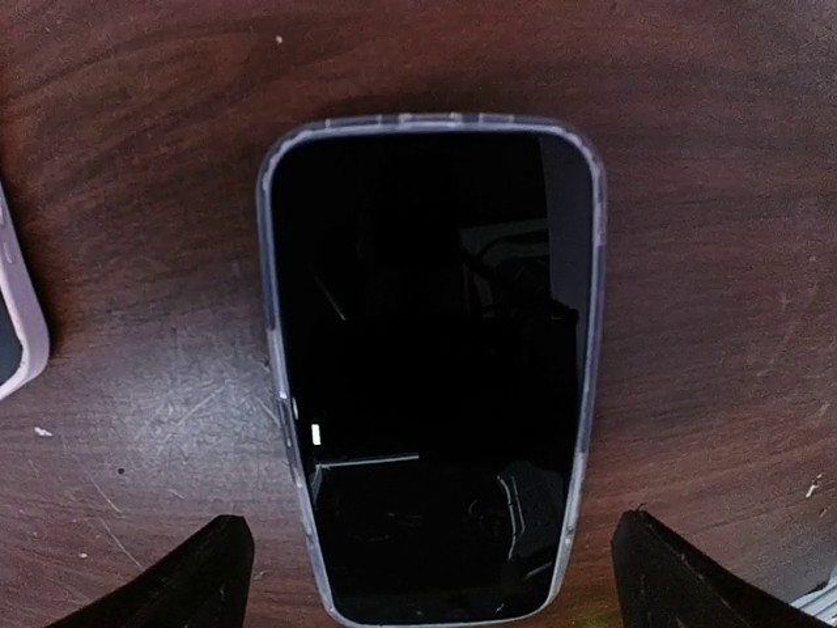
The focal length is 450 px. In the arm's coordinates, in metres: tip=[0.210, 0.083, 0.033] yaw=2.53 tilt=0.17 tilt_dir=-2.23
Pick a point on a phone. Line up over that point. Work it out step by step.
Phone: pixel (434, 242)
Where the gripper would land: (431, 497)
Error right in the image ≈ 0.002 m
Error up in the image ≈ 0.066 m
Image right, in the arm's axes = (cos(yaw), sin(yaw)) = (cos(2.53), sin(2.53)) = (-0.819, 0.574)
Image up, in the arm's axes = (-sin(yaw), cos(yaw)) = (-0.574, -0.819)
Move = error right × image right + error up × image up = 0.002 × (-0.819, 0.574) + 0.066 × (-0.574, -0.819) = (-0.040, -0.053) m
New position = tip + move = (0.210, 0.083) + (-0.040, -0.053) = (0.170, 0.030) m
Length of the move = √((-0.040)² + (-0.053)²) = 0.066 m
Already lined up (within 0.02 m)? 0.066 ≥ 0.02, so no
